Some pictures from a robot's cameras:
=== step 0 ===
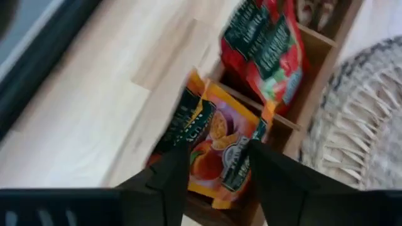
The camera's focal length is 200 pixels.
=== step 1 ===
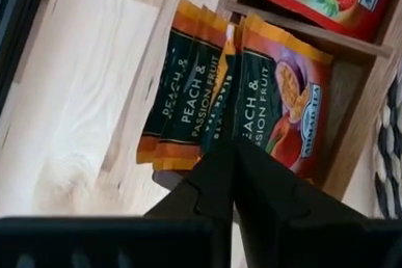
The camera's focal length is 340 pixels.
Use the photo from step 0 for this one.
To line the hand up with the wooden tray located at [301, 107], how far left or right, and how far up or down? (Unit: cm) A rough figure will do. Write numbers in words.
right by six centimetres, then up by one centimetre
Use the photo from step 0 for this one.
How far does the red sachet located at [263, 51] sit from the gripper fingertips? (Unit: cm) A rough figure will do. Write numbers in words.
seven centimetres
